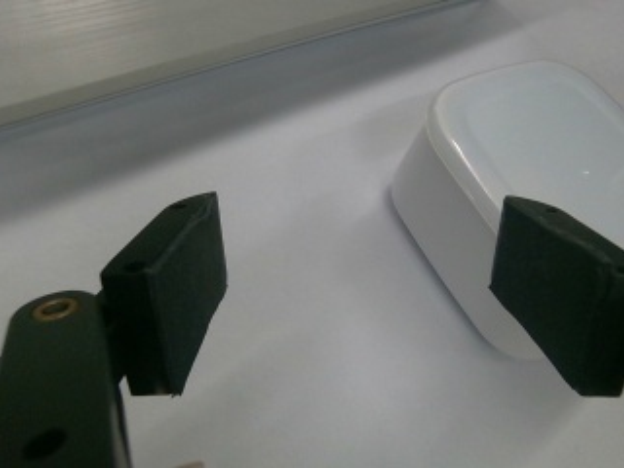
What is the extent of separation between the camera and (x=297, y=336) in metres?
0.178

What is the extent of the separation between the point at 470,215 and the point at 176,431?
0.138m

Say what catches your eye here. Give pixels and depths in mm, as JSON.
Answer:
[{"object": "container", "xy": [562, 184], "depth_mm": 169}]

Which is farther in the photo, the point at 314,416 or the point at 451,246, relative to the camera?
the point at 451,246

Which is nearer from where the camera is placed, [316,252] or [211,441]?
[211,441]

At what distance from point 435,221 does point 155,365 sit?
5.65 inches

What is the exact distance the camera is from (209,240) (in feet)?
0.327

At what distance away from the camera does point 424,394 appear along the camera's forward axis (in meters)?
0.178

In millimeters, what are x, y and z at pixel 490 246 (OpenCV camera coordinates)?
(72, 5, 167)

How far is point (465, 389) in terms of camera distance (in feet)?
0.601

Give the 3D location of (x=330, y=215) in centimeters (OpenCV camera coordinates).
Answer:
(1.0, -0.9, 21.1)

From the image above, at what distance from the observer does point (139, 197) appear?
192 mm

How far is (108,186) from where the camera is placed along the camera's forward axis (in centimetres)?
19.2

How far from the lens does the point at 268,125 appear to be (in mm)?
231

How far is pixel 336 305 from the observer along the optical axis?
0.189 metres

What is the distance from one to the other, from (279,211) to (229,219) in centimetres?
2.5

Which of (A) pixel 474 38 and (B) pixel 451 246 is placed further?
(A) pixel 474 38

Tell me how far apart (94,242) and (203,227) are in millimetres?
105
